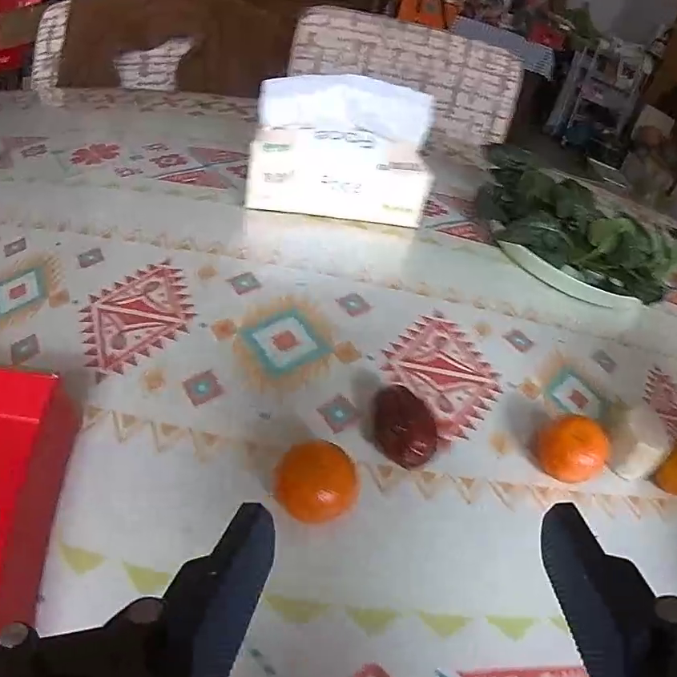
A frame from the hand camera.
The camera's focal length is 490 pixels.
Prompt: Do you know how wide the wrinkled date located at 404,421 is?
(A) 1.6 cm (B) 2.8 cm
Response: B

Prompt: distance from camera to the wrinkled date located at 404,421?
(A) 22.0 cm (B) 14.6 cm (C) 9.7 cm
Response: A

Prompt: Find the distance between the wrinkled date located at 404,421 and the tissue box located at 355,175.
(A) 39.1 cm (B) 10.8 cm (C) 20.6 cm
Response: C

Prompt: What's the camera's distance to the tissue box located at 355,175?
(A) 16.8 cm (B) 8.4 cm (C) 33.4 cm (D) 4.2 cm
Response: C

